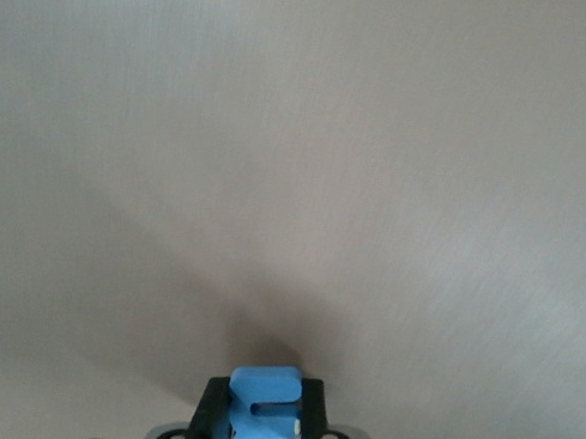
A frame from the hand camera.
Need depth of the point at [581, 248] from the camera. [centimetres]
I'd estimate 15.7 cm.
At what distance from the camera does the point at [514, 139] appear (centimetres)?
Estimated at 15.4 cm.
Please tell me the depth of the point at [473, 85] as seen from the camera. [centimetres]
The point at [473, 85] sits about 15.2 cm away.
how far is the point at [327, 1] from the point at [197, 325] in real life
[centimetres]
It's about 11.5 cm.
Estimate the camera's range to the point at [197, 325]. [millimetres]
Looks like 160 mm.
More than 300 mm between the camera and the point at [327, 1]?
No.
